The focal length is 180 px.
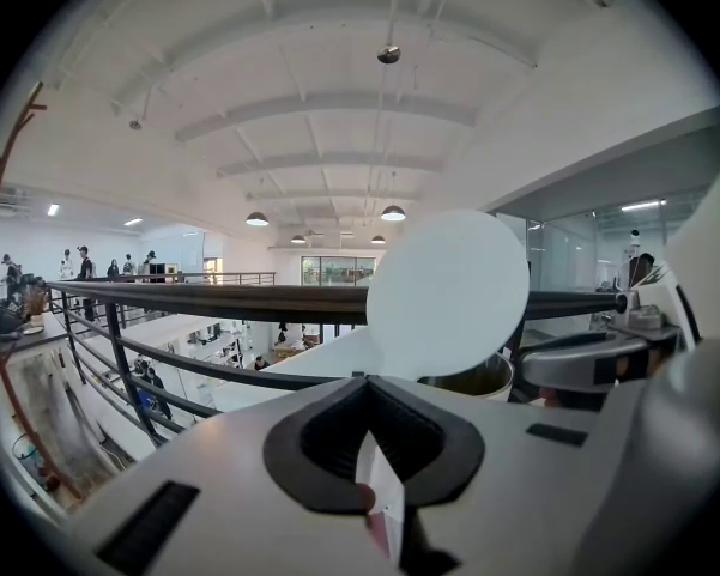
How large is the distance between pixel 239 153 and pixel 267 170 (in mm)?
784

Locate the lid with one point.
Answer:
[446,293]

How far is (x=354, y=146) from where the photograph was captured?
322.2cm

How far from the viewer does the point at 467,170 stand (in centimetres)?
261.4

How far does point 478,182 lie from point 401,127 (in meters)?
1.672

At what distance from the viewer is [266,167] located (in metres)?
3.556

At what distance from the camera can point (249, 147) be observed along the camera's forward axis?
2.928 m

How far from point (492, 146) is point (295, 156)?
394.8cm

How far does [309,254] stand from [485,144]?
17.118 feet

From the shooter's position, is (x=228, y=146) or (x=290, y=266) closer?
(x=228, y=146)

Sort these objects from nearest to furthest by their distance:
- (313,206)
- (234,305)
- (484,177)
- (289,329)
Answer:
1. (234,305)
2. (484,177)
3. (313,206)
4. (289,329)

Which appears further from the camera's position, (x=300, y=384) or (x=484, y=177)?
(x=484, y=177)

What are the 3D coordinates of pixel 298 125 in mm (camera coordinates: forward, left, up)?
(2583, 1141, 3013)

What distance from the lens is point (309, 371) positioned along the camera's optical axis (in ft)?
6.360

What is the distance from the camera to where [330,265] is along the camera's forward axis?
18.763 feet

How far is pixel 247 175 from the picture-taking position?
3672 mm

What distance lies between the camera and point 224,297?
35.4 centimetres

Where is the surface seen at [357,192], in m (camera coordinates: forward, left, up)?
(4.760, 0.073, 2.712)
